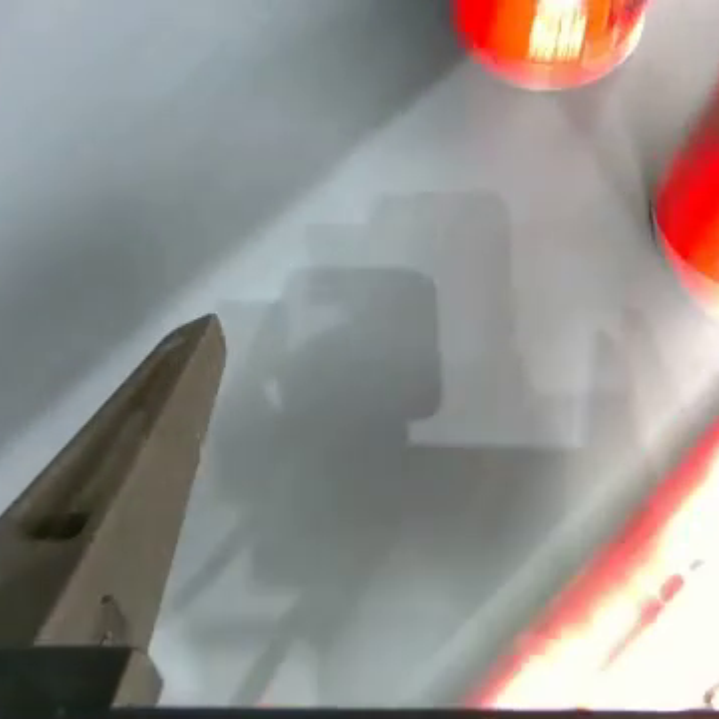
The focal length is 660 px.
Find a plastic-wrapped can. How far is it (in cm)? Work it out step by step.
Location: (550, 42)
Endpoints: (468, 44), (636, 44)
Apparent size = 636 - 468 = 168 px
Physical size ≈ 5.7 cm
Distance from the camera = focal length × physical size / apparent size = 660 × 5.7 / 168 = 22.4 cm
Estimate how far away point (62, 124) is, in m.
0.238
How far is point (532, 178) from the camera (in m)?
0.218
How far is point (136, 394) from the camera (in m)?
0.099
